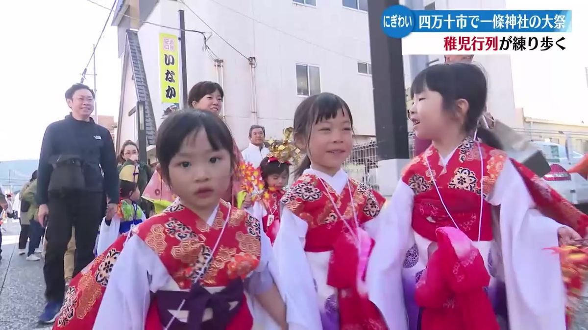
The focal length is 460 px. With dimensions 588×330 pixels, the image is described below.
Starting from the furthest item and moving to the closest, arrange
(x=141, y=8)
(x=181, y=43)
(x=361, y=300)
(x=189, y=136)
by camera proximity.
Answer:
(x=141, y=8) > (x=181, y=43) > (x=361, y=300) > (x=189, y=136)

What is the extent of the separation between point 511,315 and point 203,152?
131 cm

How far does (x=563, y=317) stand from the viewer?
5.55 ft

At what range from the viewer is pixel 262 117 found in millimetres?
12562

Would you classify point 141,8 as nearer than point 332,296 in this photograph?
No

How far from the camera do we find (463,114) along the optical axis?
1.99m

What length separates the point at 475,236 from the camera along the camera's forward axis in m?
1.85

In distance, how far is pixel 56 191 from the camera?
3611 millimetres

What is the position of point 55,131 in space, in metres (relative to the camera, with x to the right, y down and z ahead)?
(-1.96, -0.27, 3.79)

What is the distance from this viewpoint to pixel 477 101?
200cm

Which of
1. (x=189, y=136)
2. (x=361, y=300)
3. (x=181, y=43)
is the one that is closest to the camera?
(x=189, y=136)

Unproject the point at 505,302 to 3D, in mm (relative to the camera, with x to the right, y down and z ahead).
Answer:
(849, 554, 1857)

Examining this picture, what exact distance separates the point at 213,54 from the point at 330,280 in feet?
36.8

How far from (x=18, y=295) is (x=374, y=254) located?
13.5 ft

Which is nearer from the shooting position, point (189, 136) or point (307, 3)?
point (189, 136)

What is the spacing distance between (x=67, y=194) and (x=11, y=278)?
2989mm

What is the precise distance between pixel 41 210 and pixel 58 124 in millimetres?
715

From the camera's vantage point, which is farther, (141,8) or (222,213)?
(141,8)

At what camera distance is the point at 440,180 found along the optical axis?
6.31 ft

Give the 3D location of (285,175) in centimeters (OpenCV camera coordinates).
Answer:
(-7, 10, 421)

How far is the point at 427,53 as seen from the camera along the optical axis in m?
4.05

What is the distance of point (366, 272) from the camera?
1.97 meters

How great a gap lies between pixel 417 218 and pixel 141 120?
9337 mm
